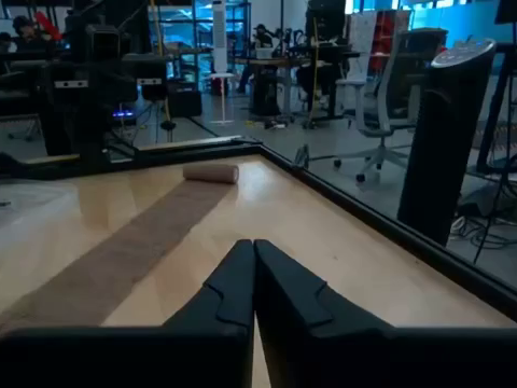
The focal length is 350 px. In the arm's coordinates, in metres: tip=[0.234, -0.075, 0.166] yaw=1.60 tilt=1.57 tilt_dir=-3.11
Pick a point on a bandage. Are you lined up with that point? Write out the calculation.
Bandage: pixel (122, 253)
Spot straight below the gripper: below the picture
Offset right in the picture ≈ -0.139 m
Offset up in the picture ≈ 0.285 m
Picture right, in the arm's axes = (cos(yaw), sin(yaw)) = (cos(1.60), sin(1.60)) = (-0.029, 1.000)
Picture up, in the arm's axes = (-sin(yaw), cos(yaw)) = (-1.000, -0.029)
Move = offset right × picture right + offset up × picture up = -0.139 × (-0.029, 1.000) + 0.285 × (-1.000, -0.029) = (-0.281, -0.147) m
New position = tip + move = (0.234, -0.075) + (-0.281, -0.147) = (-0.047, -0.222) m
Length of the move = √((-0.281)² + (-0.147)²) = 0.317 m
Lined up (within 0.02 m)? 0.317 ≥ 0.02, so no
